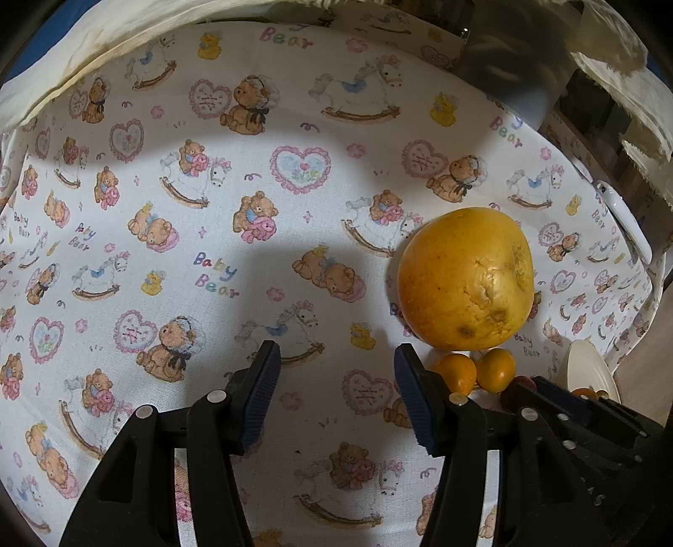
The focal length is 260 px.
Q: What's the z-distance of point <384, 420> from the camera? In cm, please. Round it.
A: 12 cm
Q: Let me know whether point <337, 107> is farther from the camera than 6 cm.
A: yes
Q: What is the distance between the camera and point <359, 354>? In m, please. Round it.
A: 0.14 m
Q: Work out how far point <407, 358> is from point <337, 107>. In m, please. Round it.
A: 0.13 m
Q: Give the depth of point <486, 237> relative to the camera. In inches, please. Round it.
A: 4 in
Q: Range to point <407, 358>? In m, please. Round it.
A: 0.10 m
